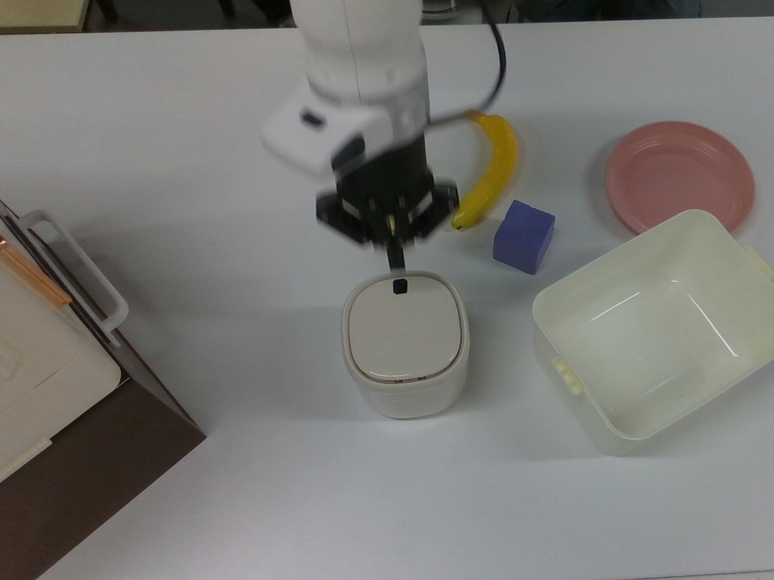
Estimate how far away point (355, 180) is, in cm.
57.4
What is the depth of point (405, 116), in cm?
52.4
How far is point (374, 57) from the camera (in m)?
0.478
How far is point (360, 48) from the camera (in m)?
0.469
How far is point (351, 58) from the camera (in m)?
0.477
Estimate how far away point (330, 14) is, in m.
0.449
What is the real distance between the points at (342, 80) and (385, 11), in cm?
6.1
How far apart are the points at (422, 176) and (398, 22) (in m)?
0.153
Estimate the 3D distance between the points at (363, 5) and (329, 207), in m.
0.221
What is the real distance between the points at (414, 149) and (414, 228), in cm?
11.5
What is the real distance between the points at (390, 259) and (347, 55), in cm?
24.6
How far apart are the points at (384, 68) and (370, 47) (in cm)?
2.2
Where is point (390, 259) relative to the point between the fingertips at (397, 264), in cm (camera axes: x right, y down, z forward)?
-0.3, -0.4, -2.5
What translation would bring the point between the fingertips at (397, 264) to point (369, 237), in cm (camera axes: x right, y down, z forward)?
-1.9, -2.4, -4.7
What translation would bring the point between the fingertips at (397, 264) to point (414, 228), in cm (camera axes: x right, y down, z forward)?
2.2, -3.2, -4.3
